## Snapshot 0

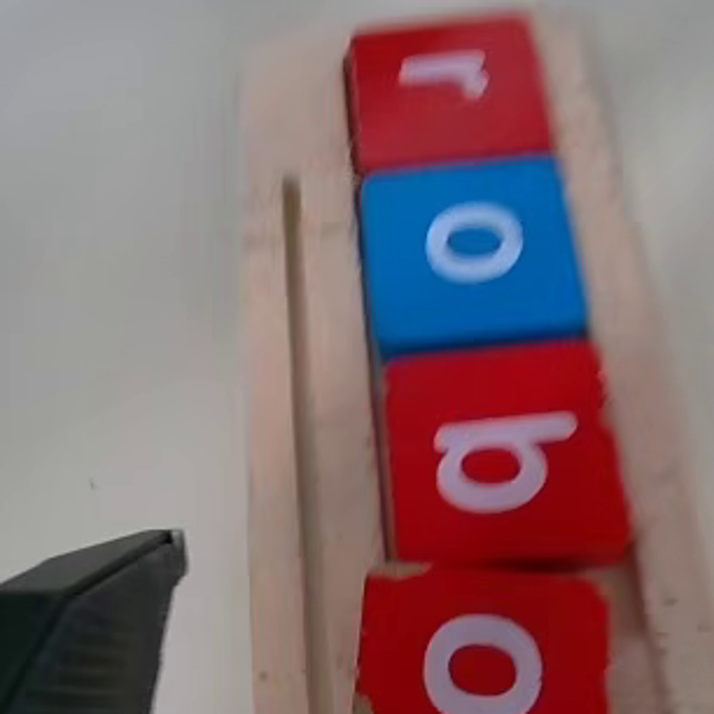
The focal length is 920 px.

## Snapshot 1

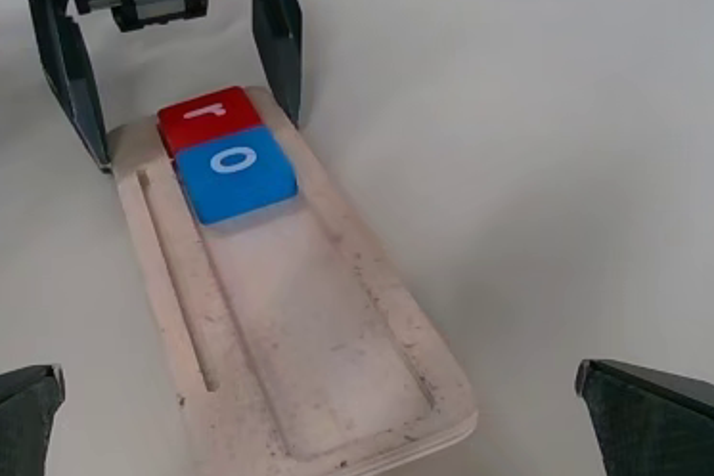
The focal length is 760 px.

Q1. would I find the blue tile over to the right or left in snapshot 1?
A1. left

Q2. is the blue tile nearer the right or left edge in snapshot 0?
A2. right

